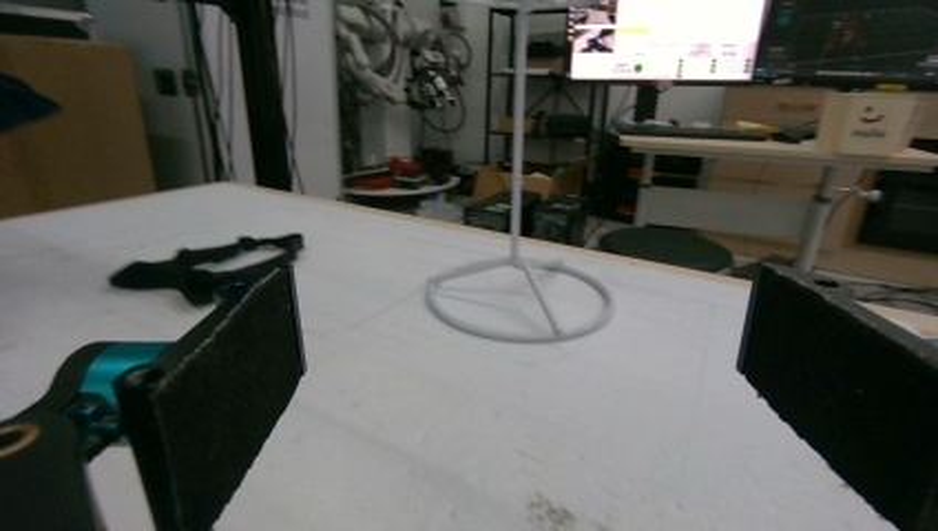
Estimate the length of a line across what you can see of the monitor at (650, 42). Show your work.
Actual size ~ 59.6 cm
Edge pixels: (567, 42), (757, 42)
Apparent size = 757 - 567 = 190 px
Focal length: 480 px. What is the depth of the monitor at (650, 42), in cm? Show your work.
Distance = focal length * actual size / apparent size = 480 * 59.6 / 190 = 150.6 cm
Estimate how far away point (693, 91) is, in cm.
274.4
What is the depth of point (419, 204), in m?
3.077
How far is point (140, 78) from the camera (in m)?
2.094
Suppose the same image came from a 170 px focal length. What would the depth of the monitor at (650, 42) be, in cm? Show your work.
Distance = focal length * actual size / apparent size = 170 * 59.6 / 190 = 53.3 cm
